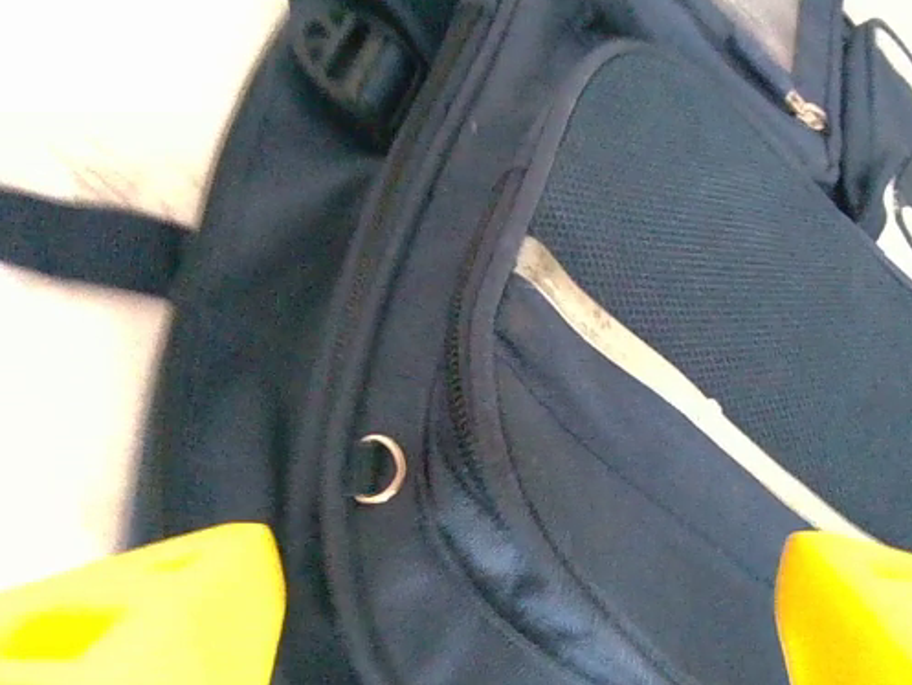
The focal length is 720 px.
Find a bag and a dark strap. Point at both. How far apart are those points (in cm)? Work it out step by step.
Bag: at (485, 153), depth ≈ 18.8 cm
Dark strap: at (87, 245), depth ≈ 19.4 cm
Gap across the image ≈ 11.1 cm
Depth gap = 19.4 − 18.8 = 0.6 cm
Total distance = √(gap across the image² + depth gap²) = √(11.1² + 0.6²) = 11.1 cm
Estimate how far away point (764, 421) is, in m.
0.209
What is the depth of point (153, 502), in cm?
16.9
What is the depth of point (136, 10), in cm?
21.5
